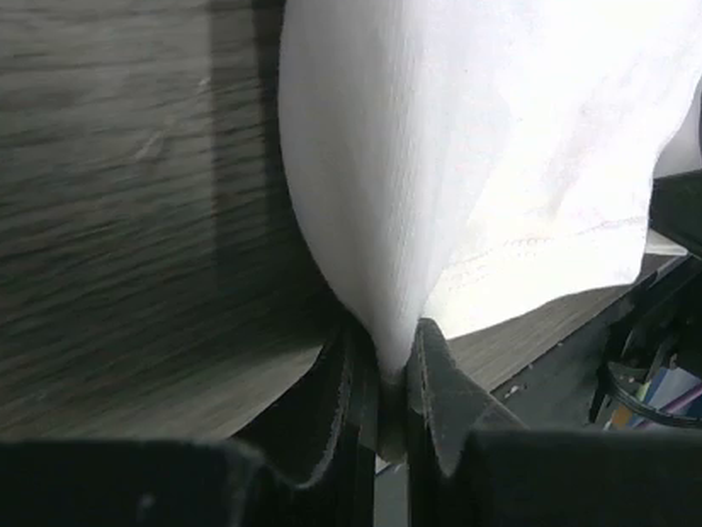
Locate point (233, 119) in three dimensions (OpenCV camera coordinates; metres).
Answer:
(-0.018, -0.022, 0.105)

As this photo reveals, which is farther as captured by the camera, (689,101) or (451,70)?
(689,101)

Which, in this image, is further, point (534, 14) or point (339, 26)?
point (534, 14)

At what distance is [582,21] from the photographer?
5.84 inches

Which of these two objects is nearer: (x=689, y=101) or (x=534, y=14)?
(x=534, y=14)

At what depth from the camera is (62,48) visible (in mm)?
83

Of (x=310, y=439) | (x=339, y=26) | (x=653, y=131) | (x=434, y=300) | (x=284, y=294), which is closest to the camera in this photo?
(x=310, y=439)

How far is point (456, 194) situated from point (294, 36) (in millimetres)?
52

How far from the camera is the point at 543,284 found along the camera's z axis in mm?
180

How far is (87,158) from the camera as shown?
91mm

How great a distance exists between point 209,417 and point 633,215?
13.4 centimetres

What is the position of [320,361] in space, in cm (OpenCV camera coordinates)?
(-0.5, 1.6, 11.4)

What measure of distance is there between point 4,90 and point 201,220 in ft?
0.119

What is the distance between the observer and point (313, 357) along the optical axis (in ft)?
0.491

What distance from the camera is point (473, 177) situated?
0.141 m

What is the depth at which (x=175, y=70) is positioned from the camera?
94 millimetres

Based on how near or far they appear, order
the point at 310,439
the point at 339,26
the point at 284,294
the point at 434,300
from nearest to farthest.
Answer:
the point at 310,439 → the point at 339,26 → the point at 284,294 → the point at 434,300

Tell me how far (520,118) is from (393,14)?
0.173 feet

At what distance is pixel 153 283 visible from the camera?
0.358 ft

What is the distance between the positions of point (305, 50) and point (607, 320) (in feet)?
0.801

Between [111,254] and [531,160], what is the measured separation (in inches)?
3.88

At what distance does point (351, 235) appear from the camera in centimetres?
11.7

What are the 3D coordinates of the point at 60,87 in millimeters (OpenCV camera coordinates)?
(-36, -22, 85)
